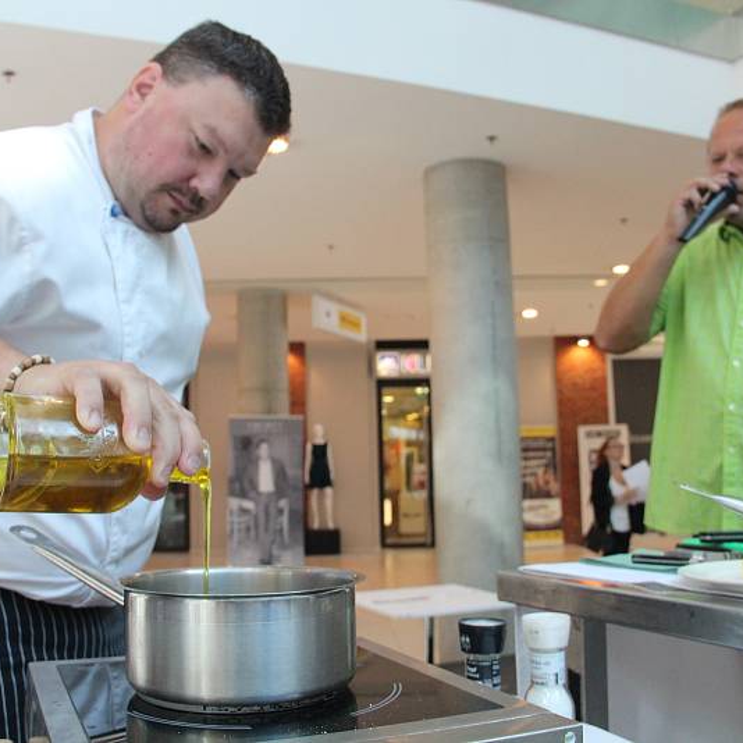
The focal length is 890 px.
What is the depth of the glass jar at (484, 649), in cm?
93.4
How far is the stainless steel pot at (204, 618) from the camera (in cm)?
68.4
